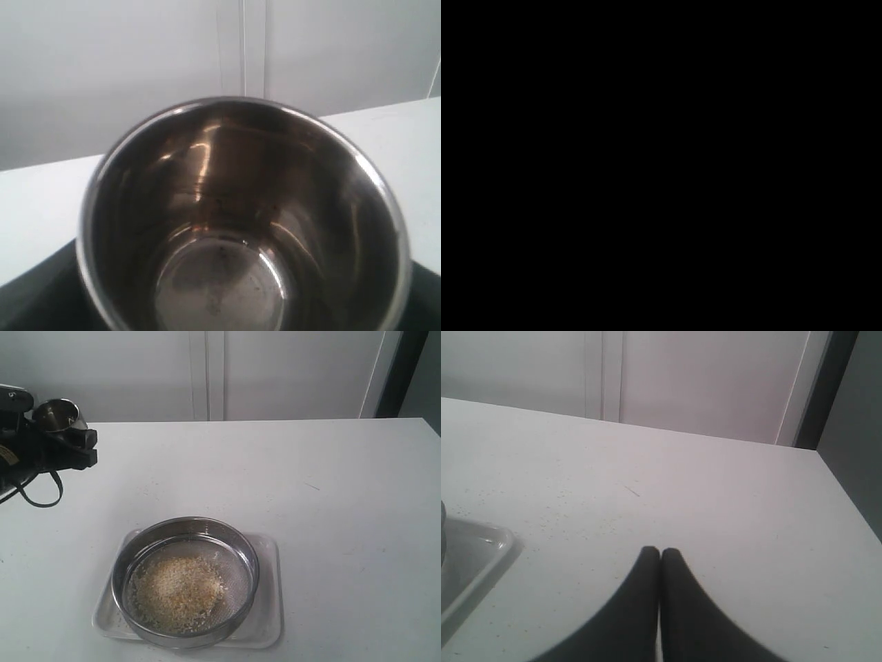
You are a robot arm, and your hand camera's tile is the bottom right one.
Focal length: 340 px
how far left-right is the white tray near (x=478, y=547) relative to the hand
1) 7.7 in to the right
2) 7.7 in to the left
2) 7.7 in to the left
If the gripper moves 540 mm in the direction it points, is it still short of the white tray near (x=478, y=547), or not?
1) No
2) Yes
1) No
